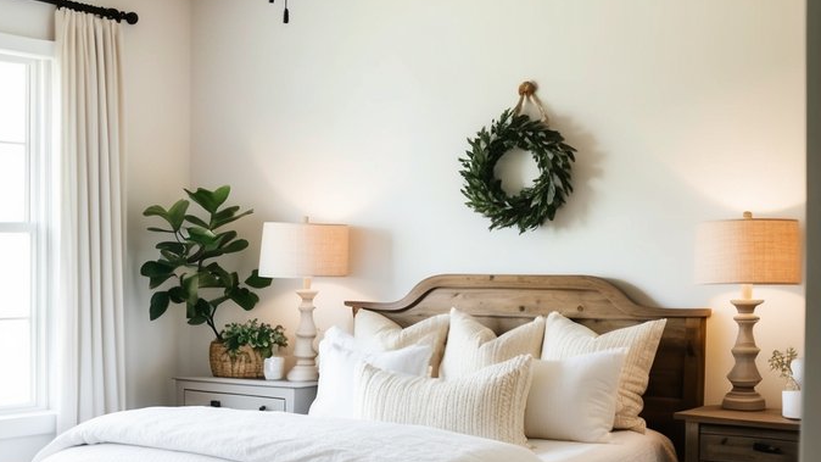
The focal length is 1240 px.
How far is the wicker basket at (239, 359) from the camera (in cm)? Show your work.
Edge pixels: (208, 358), (263, 358)
Physical size ≈ 27.2 cm
Size in the image = 263 − 208 = 55 px
Distance from the camera = focal length × physical size / size in the image = 1240 × 27.2 / 55 = 613.2 cm
